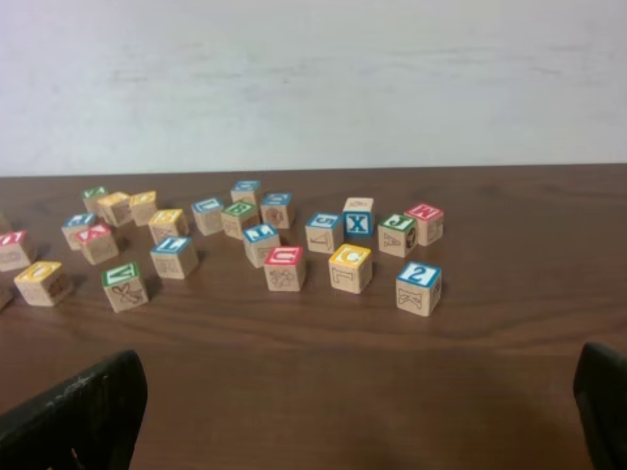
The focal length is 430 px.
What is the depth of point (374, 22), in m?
0.523
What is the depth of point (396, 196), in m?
0.534
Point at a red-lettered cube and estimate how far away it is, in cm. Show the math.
Location: (285, 269)
Edge pixels: (284, 247), (284, 290)
Apparent span = 290 - 247 = 43 px
Real span ≈ 3.9 cm
Depth = focal length · real span / apparent span = 430 · 3.9 / 43 = 39.0 cm
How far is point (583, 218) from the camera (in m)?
0.462
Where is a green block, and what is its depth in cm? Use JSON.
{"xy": [119, 274], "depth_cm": 37.8}
